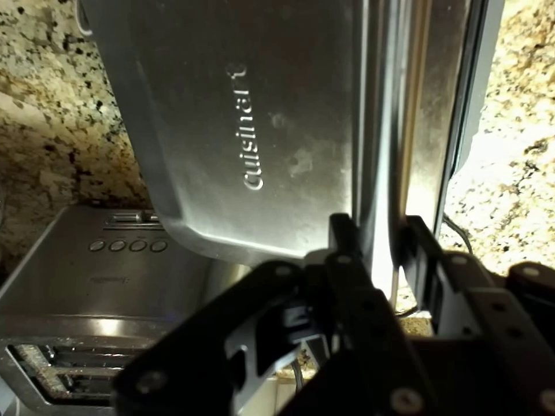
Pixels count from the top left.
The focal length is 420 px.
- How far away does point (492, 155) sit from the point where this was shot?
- It's about 18.8in away.
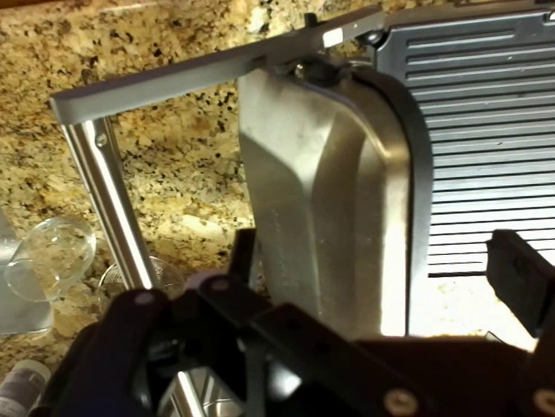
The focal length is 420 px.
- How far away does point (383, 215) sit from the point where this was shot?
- It's about 8.9in away.
